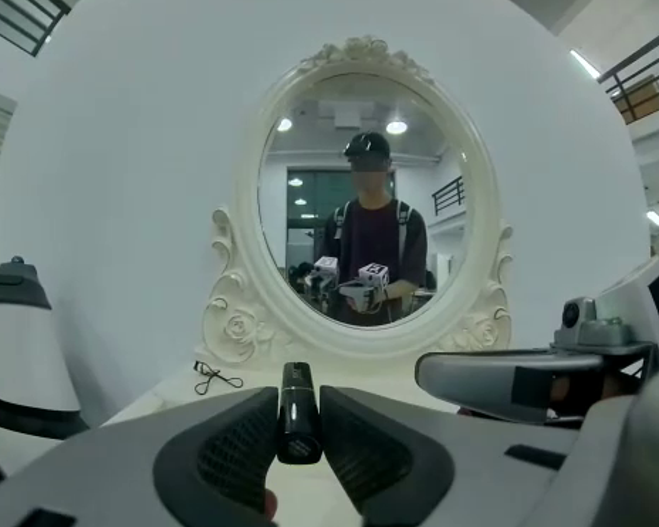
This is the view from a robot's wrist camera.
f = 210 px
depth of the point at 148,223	40.7 centimeters.
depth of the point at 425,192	45.3 centimeters.
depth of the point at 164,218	40.9 centimeters.
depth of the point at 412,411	6.4 centimeters.
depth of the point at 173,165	40.9 centimeters.
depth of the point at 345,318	42.7 centimeters.
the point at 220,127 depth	41.0 centimeters.
